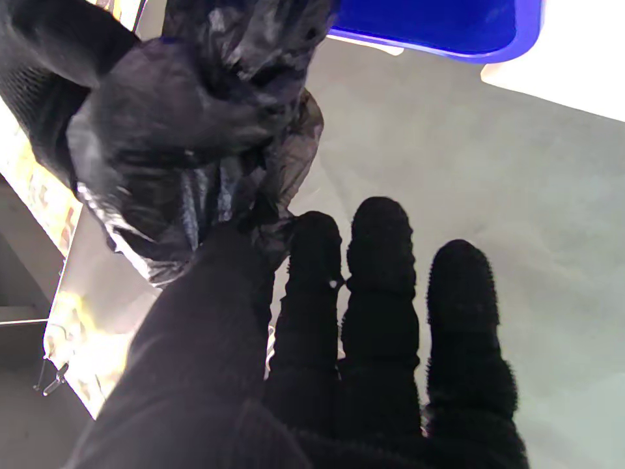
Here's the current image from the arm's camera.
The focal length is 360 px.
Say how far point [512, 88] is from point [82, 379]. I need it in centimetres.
116.7 cm
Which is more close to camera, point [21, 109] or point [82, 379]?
Point [21, 109]
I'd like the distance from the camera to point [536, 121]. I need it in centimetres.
47.5 cm
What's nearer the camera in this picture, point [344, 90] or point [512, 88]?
Point [512, 88]
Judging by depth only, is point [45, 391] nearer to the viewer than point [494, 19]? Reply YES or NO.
NO
